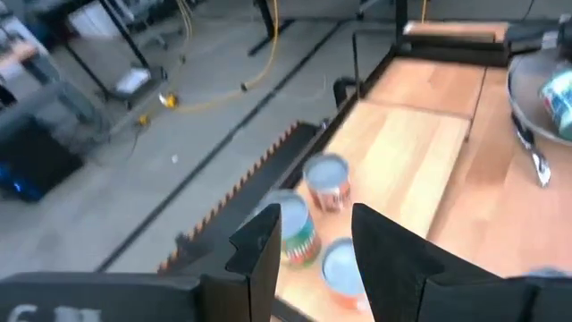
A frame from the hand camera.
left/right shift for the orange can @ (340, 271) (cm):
4.6 right
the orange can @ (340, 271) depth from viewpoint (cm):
31.1
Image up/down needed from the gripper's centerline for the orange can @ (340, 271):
down
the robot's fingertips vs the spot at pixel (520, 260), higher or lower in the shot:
higher
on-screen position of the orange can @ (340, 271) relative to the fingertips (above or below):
below
